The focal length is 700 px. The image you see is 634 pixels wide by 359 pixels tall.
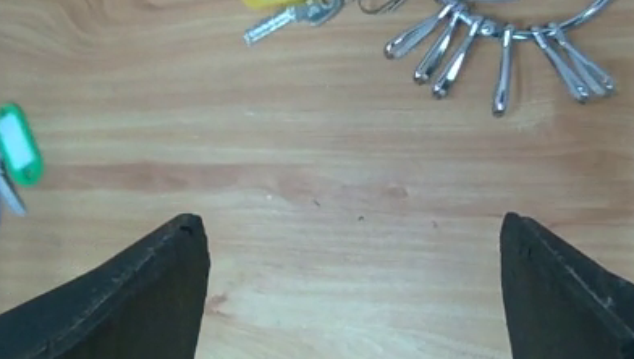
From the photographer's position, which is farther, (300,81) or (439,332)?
(300,81)

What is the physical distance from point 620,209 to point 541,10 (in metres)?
0.09

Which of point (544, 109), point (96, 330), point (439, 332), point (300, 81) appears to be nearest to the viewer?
point (96, 330)

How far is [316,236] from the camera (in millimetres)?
320

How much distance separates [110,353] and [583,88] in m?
0.22

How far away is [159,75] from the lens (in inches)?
13.98

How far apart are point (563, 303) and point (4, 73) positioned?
0.38 meters

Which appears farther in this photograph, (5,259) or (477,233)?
(5,259)

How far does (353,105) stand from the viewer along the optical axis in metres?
0.31

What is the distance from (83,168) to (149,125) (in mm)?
50

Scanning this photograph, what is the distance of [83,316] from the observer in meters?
0.09

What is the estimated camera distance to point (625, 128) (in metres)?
0.26

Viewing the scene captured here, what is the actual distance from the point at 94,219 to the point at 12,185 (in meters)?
0.06

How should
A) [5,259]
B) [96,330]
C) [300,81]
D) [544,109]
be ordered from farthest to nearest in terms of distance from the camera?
[5,259]
[300,81]
[544,109]
[96,330]

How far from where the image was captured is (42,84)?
0.39 metres

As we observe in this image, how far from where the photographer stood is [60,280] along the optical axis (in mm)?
388

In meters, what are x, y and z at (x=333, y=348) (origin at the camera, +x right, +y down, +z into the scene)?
(0.008, 0.076, 0.319)

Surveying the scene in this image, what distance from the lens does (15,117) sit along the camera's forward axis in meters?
0.39

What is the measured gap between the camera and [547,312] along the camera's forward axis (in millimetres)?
109

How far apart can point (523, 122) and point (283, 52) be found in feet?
0.38

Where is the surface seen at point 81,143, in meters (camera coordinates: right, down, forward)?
(-0.126, -0.020, 0.379)

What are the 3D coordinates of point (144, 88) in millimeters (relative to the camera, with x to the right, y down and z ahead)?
(-88, -47, 359)

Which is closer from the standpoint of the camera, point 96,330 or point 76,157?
point 96,330
